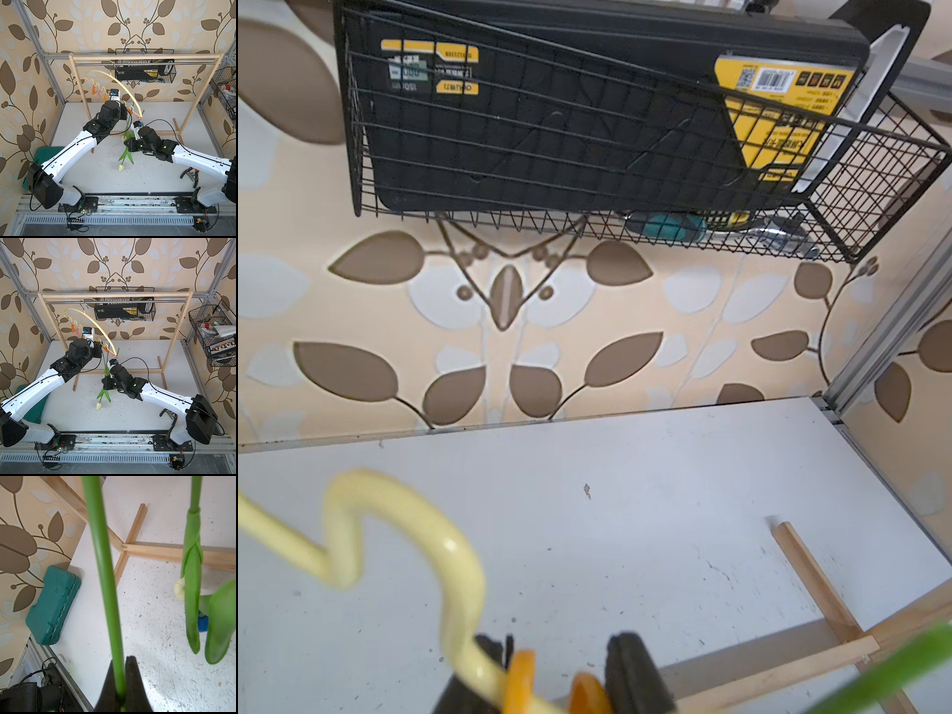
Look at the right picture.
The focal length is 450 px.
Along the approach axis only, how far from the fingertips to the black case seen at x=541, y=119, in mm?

Estimated 187 mm.

